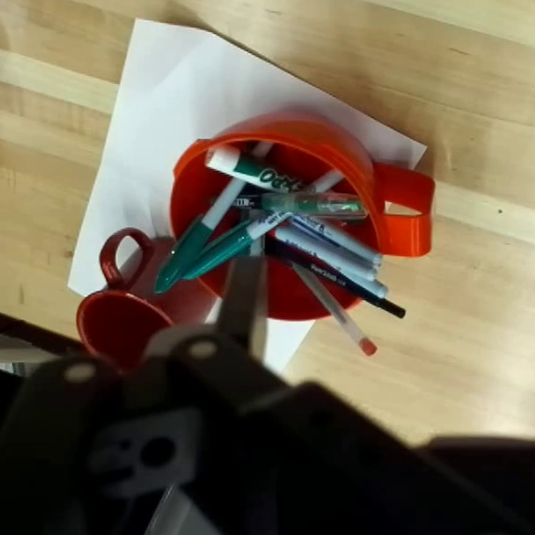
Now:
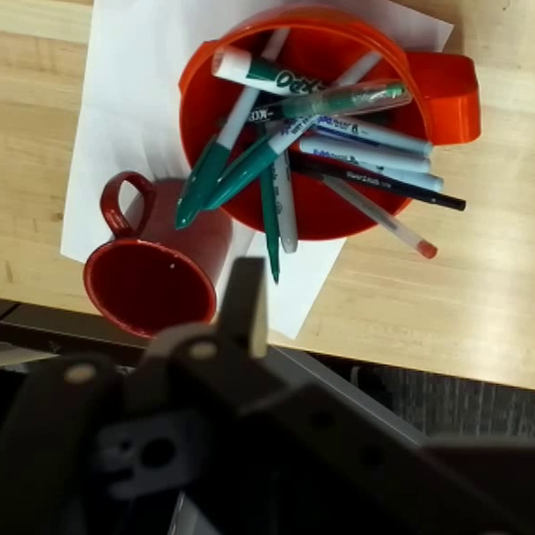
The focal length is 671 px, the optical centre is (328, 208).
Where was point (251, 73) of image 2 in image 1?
[238, 168]
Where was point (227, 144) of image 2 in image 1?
[210, 225]
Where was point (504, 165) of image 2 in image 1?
[465, 274]
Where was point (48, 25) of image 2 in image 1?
[80, 94]
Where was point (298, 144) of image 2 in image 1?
[274, 232]
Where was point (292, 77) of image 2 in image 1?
[274, 174]
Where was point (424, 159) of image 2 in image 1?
[371, 268]
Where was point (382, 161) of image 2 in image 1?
[339, 262]
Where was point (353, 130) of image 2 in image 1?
[320, 229]
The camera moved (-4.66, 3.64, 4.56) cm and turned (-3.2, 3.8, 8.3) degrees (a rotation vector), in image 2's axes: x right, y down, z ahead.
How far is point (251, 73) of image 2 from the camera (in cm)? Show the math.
In image 1: (238, 168)
Lens distortion: small
Without the rotation = (238, 168) rotated by (3.2, -3.8, -8.3) degrees = (184, 147)
Parallax in y = 147 − 73 = 74 px
Pixels from centre = 147 − 208 = -61 px
Depth = (focal length × move down − pixels from centre × move ahead) ÷ parallax = (671 × 3.64 − (-61) × 4.56) ÷ 74 = (2442.44 − (-278.16)) ÷ 74 = 2720.6 ÷ 74 = 36.8 cm
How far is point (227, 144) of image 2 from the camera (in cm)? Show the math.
In image 1: (210, 225)
Lens distortion: small
Without the rotation = (210, 225) rotated by (3.2, -3.8, -8.3) degrees = (165, 208)
Parallax in y = 208 − 144 = 64 px
Pixels from centre = 208 − 208 = 0 px
Depth = (focal length × move down − pixels from centre × move ahead) ÷ parallax = (671 × 3.64 − 0 × 4.56) ÷ 64 = (2442.44 − 0) ÷ 64 = 2442.44 ÷ 64 = 38.2 cm
